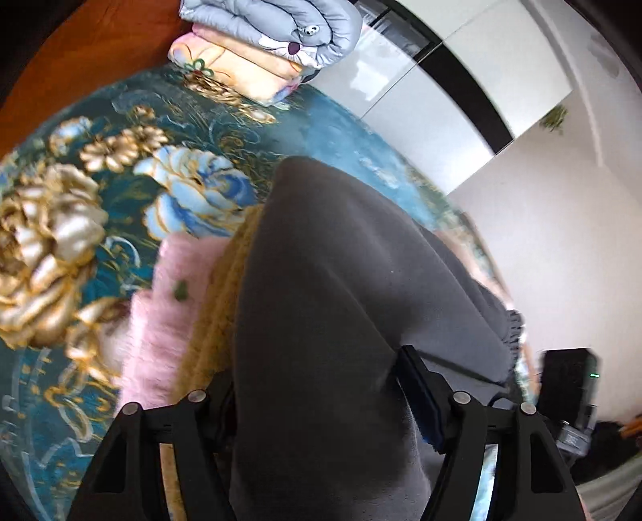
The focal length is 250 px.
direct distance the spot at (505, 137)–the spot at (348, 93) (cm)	134.8
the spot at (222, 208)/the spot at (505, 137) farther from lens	spot at (505, 137)
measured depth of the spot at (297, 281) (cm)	10.9
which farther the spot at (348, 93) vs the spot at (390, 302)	spot at (348, 93)
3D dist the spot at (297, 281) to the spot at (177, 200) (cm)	24.4
